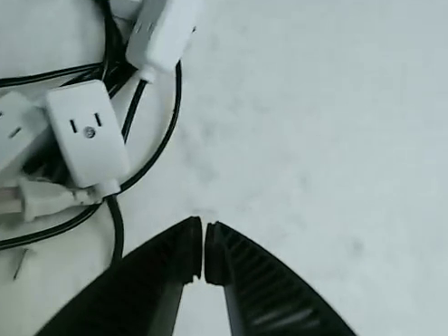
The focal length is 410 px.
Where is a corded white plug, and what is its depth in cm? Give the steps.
Location: (171, 8)
Edges: (140, 12), (190, 35)
Apparent size = sqrt((190 - 140)^2 + (35 - 12)^2) = 55 px
Actual size ≈ 3.3 cm
Distance from the camera = focal length * actual size / apparent size = 410 * 3.3 / 55 = 24.6 cm
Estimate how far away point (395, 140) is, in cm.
27.5
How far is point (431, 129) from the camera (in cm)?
28.5
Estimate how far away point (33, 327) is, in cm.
19.6
